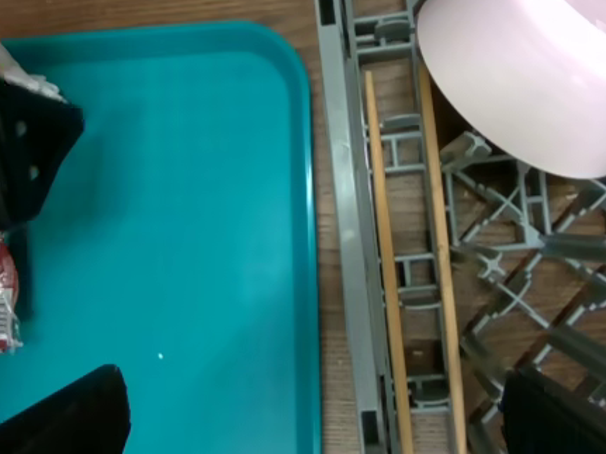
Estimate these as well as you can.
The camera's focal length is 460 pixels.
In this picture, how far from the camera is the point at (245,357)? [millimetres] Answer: 295
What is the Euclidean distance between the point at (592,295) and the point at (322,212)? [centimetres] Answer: 16.0
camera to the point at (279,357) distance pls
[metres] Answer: 0.292
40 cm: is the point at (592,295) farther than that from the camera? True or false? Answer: false
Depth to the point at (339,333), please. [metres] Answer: 0.287
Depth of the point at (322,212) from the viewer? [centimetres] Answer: 28.5
